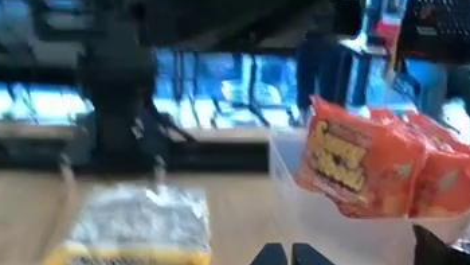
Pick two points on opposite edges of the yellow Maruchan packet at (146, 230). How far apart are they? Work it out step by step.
Physical span ≈ 11.9 cm
Endpoints: (71, 230), (208, 230)
Span in pixels = 208 - 71 = 137 px
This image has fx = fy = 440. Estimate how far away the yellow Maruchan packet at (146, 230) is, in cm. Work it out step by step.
Depth = focal length · physical span / span in pixels = 440 · 11.9 / 137 = 38.2 cm
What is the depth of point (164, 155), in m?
0.541
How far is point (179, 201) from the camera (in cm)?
42.0
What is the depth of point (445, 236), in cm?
39.4
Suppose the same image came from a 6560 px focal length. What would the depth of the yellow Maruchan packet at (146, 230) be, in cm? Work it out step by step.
Depth = focal length · physical span / span in pixels = 6560 · 11.9 / 137 = 569.8 cm
